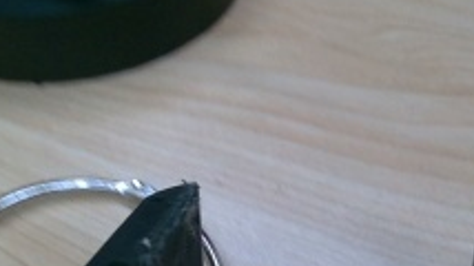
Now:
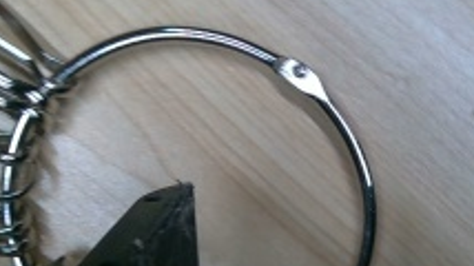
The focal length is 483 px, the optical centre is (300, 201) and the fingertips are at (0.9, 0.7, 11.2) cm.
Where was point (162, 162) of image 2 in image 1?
out of view
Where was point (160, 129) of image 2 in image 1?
[38, 258]
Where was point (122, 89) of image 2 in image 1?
[7, 239]
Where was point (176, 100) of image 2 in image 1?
[51, 236]
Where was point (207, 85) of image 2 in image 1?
[77, 221]
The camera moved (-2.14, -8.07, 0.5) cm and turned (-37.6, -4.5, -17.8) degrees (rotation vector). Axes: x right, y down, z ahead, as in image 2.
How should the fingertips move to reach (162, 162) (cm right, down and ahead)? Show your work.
Same point in image 1: out of view, so can't triangulate
Estimated depth ~ 12.1 cm
Right of the camera = (x - centre x) * depth / focal length = (162 - 300) * 12.1 / 483 = -3.5 cm
Down from the camera = (y - centre y) * depth / focal length = (162 - 201) * 12.1 / 483 = -1.0 cm
Offset = (right, down, depth) - fingertips = (-3.5, -1.0, 12.1) - (0.9, 0.7, 11.2) = (-4.4, -1.7, 0.9) cm
Between the fingers? maybe
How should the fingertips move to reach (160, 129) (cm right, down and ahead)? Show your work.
Same point in image 1: (38, 258)
Lens distortion: small
Corrected for the turn = (38, 258) rotated by (37.6, 4.5, 17.8) degrees = (86, -178)
Shift in y = -178 - 129 = -307 px
Pixels from centre = -178 - 201 = -379 px
Depth = (focal length * move down - pixels from centre * move ahead) / shift = (483 * (-8.07) - (-379) * 0.5) / (-307) = (-3897.81 - (-189.5)) / (-307) = -3708.31 / (-307) = 12.1 cm
Right of the camera = (x - centre x) * depth / focal length = (160 - 300) * 12.1 / 483 = -3.5 cm
Down from the camera = (y - centre y) * depth / focal length = (129 - 201) * 12.1 / 483 = -1.8 cm
Offset = (right, down, depth) - fingertips = (-3.5, -1.8, 12.1) - (0.9, 0.7, 11.2) = (-4.4, -2.5, 0.9) cm
Between the fingers? no
